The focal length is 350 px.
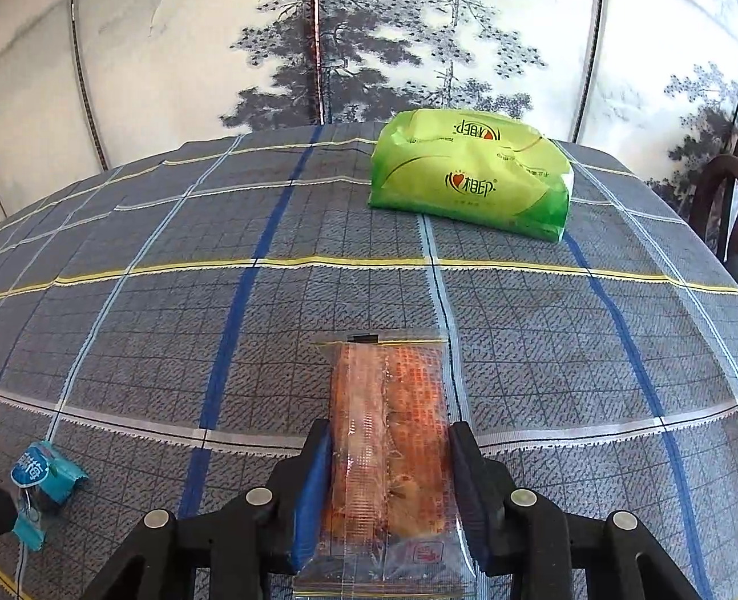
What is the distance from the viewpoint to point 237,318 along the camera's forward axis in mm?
171

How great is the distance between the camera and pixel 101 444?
4.66 inches

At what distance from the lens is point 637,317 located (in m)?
0.17

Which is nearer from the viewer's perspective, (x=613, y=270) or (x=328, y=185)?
(x=613, y=270)

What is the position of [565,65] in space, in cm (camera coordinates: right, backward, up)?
(35.0, -46.8, 45.1)

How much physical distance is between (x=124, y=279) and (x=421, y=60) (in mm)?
526

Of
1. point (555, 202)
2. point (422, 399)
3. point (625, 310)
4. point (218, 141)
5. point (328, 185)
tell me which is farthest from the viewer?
point (218, 141)

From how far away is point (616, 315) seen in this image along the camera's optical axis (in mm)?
167

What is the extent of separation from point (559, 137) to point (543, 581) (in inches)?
29.29

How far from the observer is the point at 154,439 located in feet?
0.40

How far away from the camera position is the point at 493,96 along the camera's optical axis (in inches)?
20.54

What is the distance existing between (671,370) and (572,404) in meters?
0.08

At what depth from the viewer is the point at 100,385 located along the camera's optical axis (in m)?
0.14

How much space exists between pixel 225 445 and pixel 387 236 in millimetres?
153

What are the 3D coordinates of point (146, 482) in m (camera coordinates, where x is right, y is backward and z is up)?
(-0.093, -0.108, -0.071)

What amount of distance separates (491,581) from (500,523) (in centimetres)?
4.6

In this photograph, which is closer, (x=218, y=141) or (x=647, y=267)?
(x=647, y=267)

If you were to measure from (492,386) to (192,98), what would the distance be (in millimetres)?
655

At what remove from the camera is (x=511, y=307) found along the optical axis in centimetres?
17.2

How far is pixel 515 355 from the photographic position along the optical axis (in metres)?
0.15

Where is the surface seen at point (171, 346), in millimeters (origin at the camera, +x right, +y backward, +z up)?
(-102, -159, -21)

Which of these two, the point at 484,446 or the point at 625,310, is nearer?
the point at 484,446

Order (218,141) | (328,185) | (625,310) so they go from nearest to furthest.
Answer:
(625,310) < (328,185) < (218,141)
